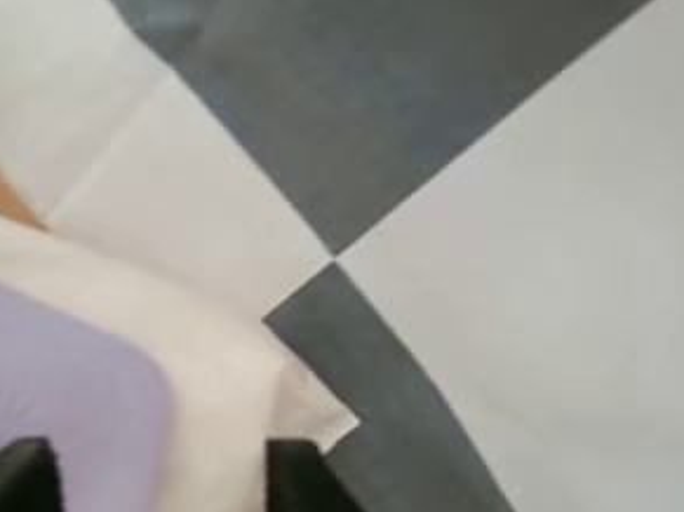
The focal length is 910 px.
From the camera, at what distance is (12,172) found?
30.9cm

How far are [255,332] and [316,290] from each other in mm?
23

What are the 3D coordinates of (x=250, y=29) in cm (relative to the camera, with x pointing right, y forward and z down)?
(-2.5, 24.3, -6.1)

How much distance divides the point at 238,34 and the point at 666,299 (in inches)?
5.06

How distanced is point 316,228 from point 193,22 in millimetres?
69

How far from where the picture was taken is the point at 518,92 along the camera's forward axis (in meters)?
0.199

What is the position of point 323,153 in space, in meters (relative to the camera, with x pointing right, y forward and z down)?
(-0.006, 0.249, -0.028)

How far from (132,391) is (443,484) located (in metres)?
0.107

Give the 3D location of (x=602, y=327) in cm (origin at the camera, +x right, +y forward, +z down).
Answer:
(5.9, 21.5, 1.6)

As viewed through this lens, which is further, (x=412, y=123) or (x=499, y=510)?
(x=499, y=510)

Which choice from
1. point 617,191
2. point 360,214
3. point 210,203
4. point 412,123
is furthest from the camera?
point 210,203

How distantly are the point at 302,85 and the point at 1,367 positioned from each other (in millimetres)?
105

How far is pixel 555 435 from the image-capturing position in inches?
9.47

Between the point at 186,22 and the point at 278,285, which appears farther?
the point at 278,285

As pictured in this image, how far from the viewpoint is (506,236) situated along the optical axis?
0.221m

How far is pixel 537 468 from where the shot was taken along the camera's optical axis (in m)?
0.251

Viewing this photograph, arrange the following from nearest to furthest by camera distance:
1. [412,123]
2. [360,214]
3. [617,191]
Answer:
[617,191], [412,123], [360,214]

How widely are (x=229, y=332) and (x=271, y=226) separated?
0.035 metres

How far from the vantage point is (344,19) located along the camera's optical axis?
0.720 ft

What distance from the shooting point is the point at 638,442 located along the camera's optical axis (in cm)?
22.3

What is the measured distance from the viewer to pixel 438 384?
26.4 cm

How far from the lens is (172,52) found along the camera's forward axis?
266 mm
